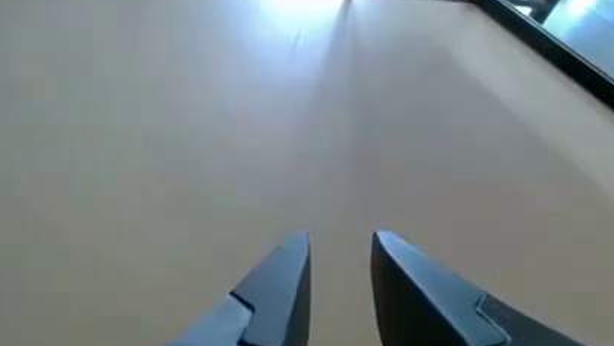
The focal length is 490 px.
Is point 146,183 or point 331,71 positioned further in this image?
point 331,71

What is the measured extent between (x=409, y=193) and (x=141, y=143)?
145 mm

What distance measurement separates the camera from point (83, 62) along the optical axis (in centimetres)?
27.1

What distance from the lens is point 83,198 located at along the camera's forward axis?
20.2 cm

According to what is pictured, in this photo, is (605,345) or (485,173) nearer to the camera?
(605,345)

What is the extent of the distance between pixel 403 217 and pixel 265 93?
11.6 centimetres

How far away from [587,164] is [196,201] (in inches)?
12.09

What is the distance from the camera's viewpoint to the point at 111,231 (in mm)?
194

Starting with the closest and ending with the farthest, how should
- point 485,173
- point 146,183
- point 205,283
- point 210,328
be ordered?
point 210,328
point 205,283
point 146,183
point 485,173

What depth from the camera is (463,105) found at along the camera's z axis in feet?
1.238

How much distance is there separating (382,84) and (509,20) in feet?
0.947

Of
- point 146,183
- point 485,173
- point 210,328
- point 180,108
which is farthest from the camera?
point 485,173

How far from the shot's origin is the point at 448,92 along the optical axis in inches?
15.27

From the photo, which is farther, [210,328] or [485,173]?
[485,173]

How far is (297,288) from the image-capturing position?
0.076 m

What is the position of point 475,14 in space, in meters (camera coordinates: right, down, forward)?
(0.196, -0.185, 0.566)

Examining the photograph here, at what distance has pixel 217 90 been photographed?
0.290 m

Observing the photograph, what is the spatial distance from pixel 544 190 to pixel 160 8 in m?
0.292

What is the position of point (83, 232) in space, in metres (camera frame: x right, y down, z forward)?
(-0.088, 0.024, 0.190)

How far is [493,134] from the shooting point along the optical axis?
1.179 feet

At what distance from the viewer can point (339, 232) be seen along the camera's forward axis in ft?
0.766

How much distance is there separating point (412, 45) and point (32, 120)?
12.53 inches

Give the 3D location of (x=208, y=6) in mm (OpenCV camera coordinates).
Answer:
(-74, -126, 369)
